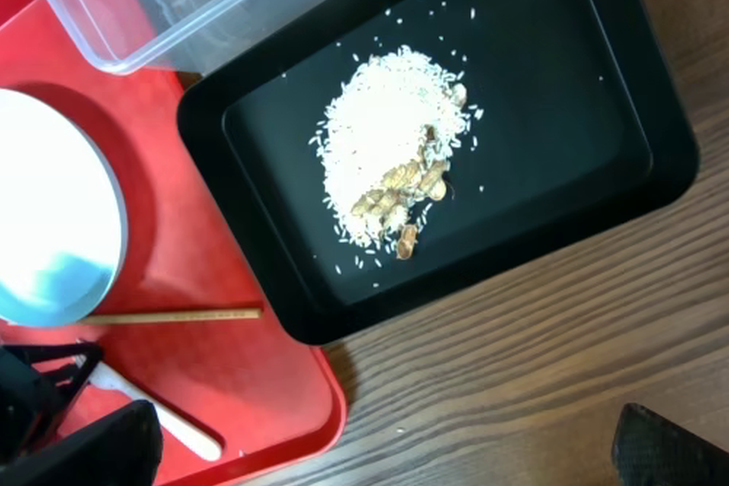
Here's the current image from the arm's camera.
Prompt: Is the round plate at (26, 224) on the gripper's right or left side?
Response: Left.

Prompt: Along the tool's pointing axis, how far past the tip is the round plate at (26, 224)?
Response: 28.0 cm.

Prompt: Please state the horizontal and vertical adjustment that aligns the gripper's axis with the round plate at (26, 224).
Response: Left: 29.2 cm, then down: 6.5 cm.

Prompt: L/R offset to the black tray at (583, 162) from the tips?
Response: Right: 12.2 cm.

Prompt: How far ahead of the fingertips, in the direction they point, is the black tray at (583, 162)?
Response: 22.1 cm.

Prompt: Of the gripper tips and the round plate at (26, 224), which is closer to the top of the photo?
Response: The round plate at (26, 224).

